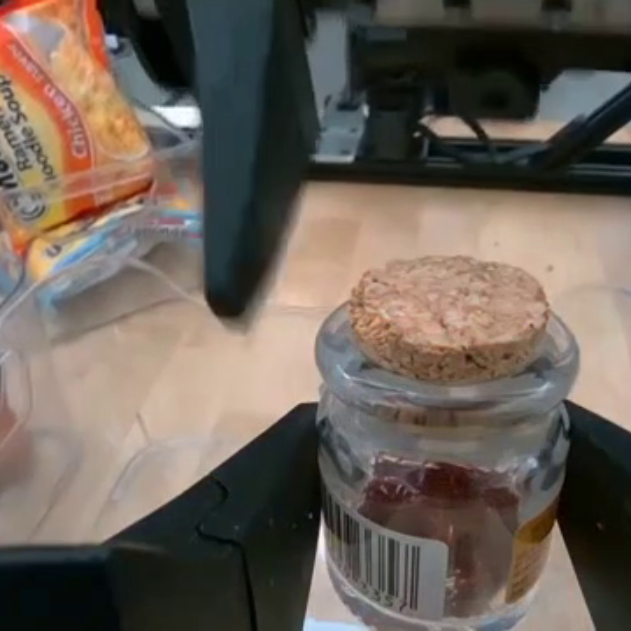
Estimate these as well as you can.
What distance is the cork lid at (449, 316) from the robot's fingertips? Estimated at 0.038 m.
